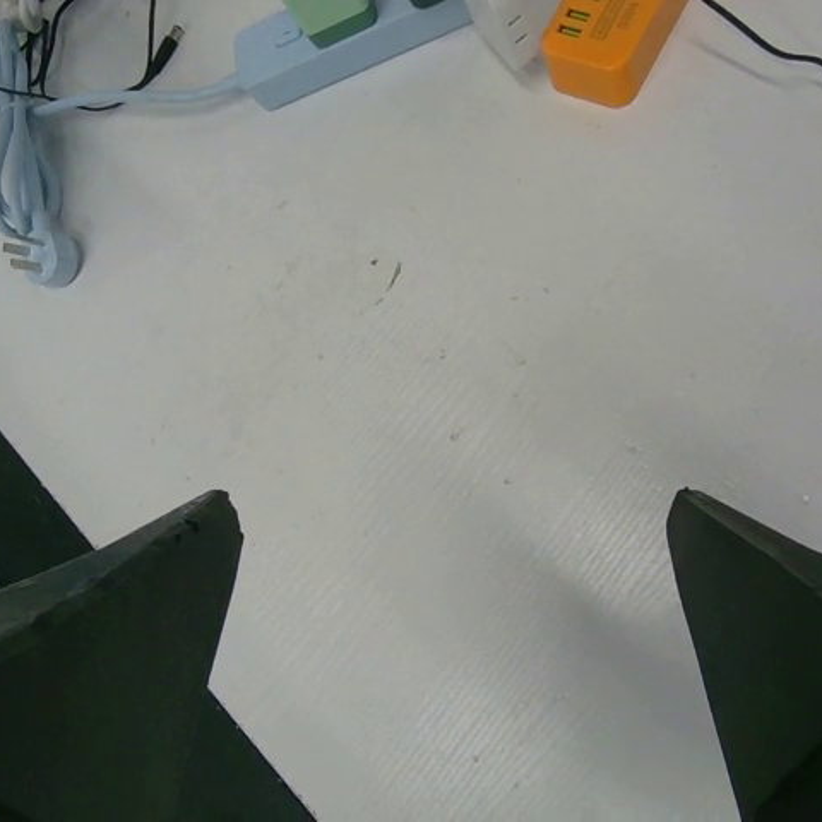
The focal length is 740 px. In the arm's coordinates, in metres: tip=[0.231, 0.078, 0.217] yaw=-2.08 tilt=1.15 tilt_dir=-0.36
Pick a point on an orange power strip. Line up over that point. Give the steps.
Orange power strip: at (603, 38)
Spot straight below the gripper: (601, 558)
Error right in the image ≈ 0.019 m
Error up in the image ≈ 0.242 m
Image right, in the arm's axes = (cos(yaw), sin(yaw)) = (cos(-2.08), sin(-2.08)) = (-0.487, -0.873)
Image up, in the arm's axes = (-sin(yaw), cos(yaw)) = (0.873, -0.487)
Move = error right × image right + error up × image up = 0.019 × (-0.487, -0.873) + 0.242 × (0.873, -0.487) = (0.202, -0.134) m
Target = tip + move = (0.231, 0.078) + (0.202, -0.134) = (0.433, -0.056) m
Length of the move = √(0.202² + (-0.134)²) = 0.242 m
Lined up already (within 0.02 m)? 0.242 ≥ 0.02, so no
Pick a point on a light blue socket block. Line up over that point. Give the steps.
Light blue socket block: at (286, 69)
Spot straight below the gripper: (601, 558)
Error right in the image ≈ -0.163 m
Error up in the image ≈ 0.280 m
Image right, in the arm's axes = (cos(yaw), sin(yaw)) = (cos(-2.08), sin(-2.08)) = (-0.487, -0.873)
Image up, in the arm's axes = (-sin(yaw), cos(yaw)) = (0.873, -0.487)
Move = error right × image right + error up × image up = -0.163 × (-0.487, -0.873) + 0.280 × (0.873, -0.487) = (0.324, 0.006) m
Target = tip + move = (0.231, 0.078) + (0.324, 0.006) = (0.555, 0.084) m
Length of the move = √(0.324² + 0.006²) = 0.324 m
Lined up already (within 0.02 m)? 0.324 ≥ 0.02, so no
